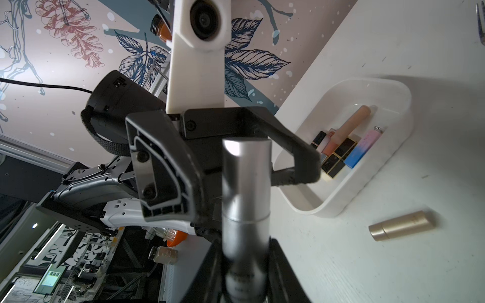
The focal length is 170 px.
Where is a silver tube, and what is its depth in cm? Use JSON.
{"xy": [246, 153], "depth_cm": 7.0}
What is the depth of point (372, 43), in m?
0.402
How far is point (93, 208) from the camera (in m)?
0.334
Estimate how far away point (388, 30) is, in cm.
38.3
